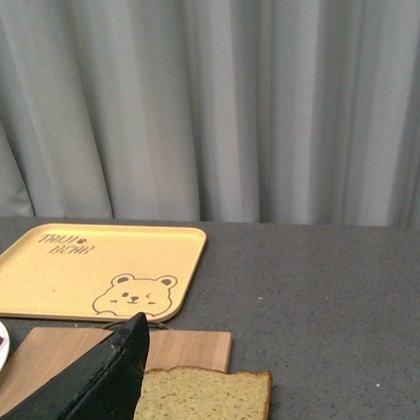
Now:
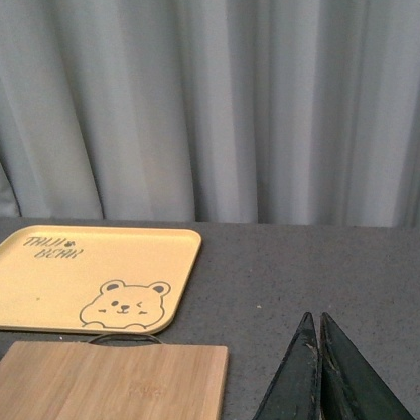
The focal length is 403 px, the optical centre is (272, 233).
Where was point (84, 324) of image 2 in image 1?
[97, 313]
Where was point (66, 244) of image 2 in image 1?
[79, 241]
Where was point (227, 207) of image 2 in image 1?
[230, 208]
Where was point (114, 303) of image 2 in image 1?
[124, 294]
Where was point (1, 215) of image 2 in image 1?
[16, 214]
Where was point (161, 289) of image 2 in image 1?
[168, 282]
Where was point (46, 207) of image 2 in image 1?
[59, 207]
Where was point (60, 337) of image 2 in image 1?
[75, 324]
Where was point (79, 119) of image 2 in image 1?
[92, 124]
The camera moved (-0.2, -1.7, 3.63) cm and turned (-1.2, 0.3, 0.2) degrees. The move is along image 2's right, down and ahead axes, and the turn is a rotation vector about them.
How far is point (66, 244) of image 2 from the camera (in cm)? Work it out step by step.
Match in image 1: (79, 241)
Lens distortion: small
With the camera's turn undone = (79, 241) rotated by (1.2, -0.3, -0.2) degrees = (76, 233)
Parallax in y = 233 - 244 = -11 px
Pixels from centre = 233 - 233 = 0 px
Depth = (focal length * move down - pixels from centre * move ahead) / parallax = (403 * (-1.7) - 0 * 3.63) / (-11) = (-685.1 - 0) / (-11) = -685.1 / (-11) = 62.3 cm
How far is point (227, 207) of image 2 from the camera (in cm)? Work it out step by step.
Match in image 1: (230, 208)
Lens distortion: small
With the camera's turn undone = (230, 208) rotated by (1.2, -0.3, -0.2) degrees = (228, 200)
Parallax in y = 200 - 207 = -7 px, too small to triangulate
Estimated depth: about 69.8 cm
